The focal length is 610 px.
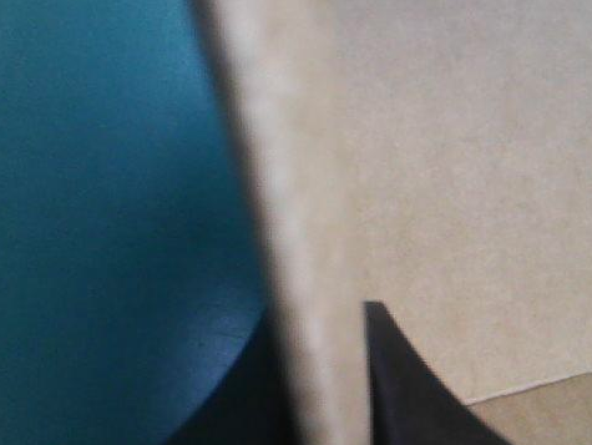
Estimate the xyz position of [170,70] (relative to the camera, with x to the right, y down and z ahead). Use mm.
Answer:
(-56, -68, 275)

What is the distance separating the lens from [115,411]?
0.293m

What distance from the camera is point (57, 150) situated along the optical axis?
10.82 inches

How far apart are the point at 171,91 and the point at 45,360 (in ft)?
0.436

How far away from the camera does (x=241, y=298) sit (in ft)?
0.961

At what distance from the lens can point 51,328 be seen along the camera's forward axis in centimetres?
28.5

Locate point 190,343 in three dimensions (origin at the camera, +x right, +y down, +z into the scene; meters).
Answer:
(-0.049, 0.056, 0.293)

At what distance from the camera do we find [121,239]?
283 mm

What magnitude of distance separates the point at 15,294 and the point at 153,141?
9.0cm

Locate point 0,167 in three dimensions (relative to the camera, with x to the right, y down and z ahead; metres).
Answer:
(-0.127, -0.024, 0.274)

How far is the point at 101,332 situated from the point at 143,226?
5.2cm

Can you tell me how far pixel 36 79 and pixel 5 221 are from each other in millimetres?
63

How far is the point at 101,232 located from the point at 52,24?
93 mm

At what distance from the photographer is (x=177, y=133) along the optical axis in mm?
280

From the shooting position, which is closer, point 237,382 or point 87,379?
point 237,382

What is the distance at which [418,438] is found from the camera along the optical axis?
74mm

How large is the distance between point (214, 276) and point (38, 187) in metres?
0.086

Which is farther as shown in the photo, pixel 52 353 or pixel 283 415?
pixel 52 353

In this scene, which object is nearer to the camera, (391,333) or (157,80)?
(391,333)

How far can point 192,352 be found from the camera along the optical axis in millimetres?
293

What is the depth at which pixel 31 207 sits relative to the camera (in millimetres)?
277
